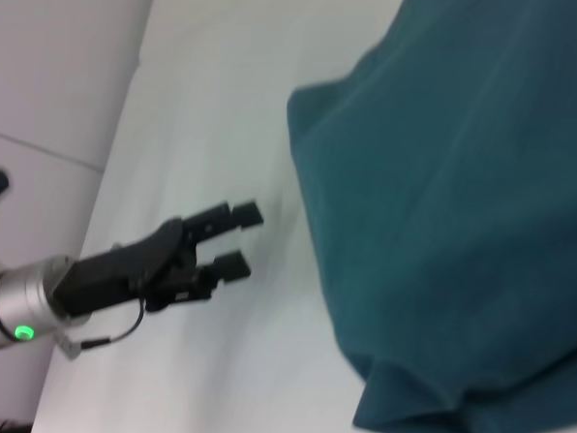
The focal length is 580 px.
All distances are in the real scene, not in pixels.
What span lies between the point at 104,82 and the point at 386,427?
2.632 ft

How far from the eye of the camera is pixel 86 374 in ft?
2.381

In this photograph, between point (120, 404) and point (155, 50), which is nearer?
point (120, 404)

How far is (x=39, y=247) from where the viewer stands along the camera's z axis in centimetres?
90.0

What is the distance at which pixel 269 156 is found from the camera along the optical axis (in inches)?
20.03

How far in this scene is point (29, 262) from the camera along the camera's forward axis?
2.923 feet

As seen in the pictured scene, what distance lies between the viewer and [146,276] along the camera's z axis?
410 mm

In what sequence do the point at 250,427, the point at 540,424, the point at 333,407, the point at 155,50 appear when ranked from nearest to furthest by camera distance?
the point at 540,424
the point at 333,407
the point at 250,427
the point at 155,50

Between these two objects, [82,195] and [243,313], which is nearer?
[243,313]

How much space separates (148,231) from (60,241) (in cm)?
29.6

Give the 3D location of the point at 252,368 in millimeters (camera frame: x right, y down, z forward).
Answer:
(-27, 114, 440)

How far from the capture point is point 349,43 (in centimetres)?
45.9

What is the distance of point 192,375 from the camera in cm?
51.3

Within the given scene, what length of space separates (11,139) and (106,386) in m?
0.423

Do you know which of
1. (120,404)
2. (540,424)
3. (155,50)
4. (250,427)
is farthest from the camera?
(155,50)

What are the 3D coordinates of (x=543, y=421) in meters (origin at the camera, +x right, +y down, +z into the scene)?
(0.108, 0.087, 0.252)

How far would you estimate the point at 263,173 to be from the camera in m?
0.510

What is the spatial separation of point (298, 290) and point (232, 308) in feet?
0.274

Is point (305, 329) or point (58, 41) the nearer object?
point (305, 329)

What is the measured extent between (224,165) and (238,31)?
0.163 metres

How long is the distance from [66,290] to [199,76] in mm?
353

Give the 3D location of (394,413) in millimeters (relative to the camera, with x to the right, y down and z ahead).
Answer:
(51, 95, 284)

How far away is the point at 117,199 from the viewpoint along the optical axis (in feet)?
2.693
